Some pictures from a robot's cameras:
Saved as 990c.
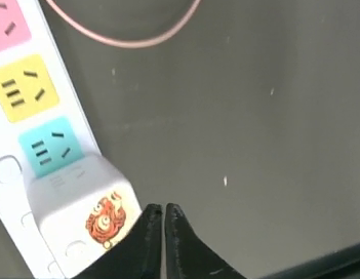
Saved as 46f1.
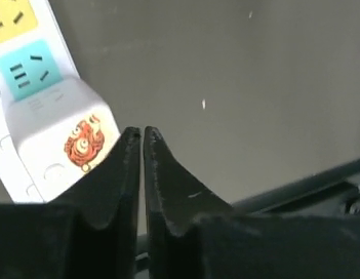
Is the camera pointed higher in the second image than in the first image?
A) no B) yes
A)
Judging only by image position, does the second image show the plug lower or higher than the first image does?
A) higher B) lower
A)
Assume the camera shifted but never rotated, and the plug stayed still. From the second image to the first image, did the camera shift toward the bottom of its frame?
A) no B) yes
A)
